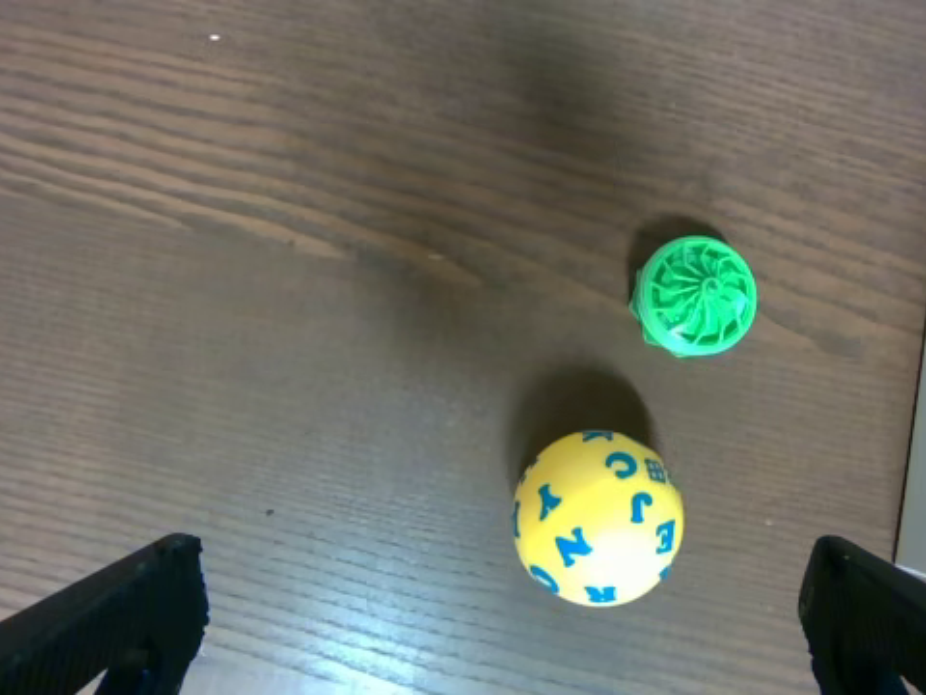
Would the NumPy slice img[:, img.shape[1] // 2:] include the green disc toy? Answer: yes
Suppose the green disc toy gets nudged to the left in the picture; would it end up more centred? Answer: yes
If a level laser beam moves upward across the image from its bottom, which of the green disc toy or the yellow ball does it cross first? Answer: the yellow ball
